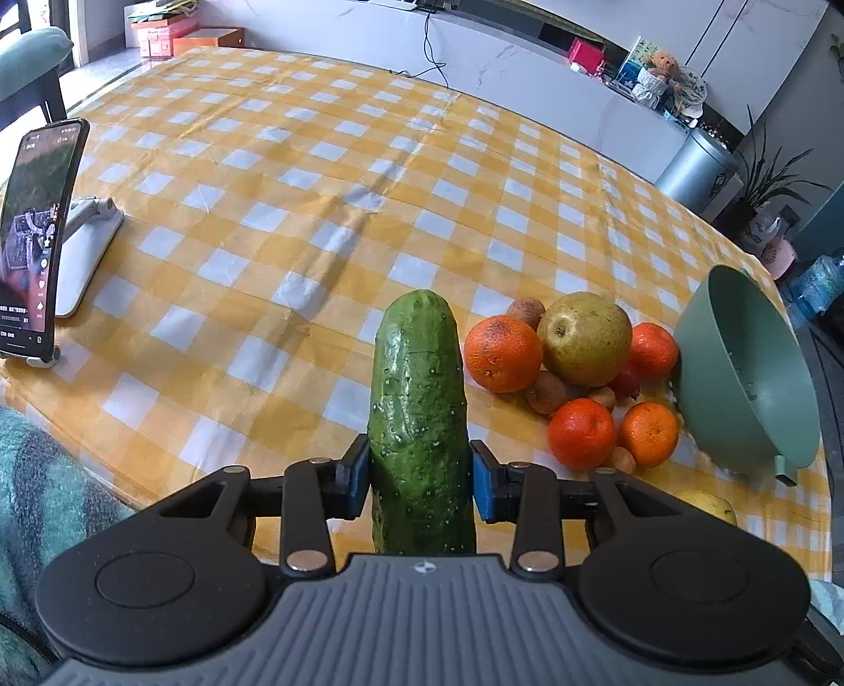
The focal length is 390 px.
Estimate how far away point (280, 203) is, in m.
0.280
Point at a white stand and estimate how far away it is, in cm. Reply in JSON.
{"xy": [101, 218], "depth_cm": 22.2}
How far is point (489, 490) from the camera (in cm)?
10.1
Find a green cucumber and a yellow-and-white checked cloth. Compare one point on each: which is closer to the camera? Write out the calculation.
Green cucumber: at (420, 475), depth ~ 11.8 cm
Yellow-and-white checked cloth: at (291, 193), depth ~ 28.7 cm
Comparison: 11.8 < 28.7
Answer: green cucumber
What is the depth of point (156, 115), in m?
0.314
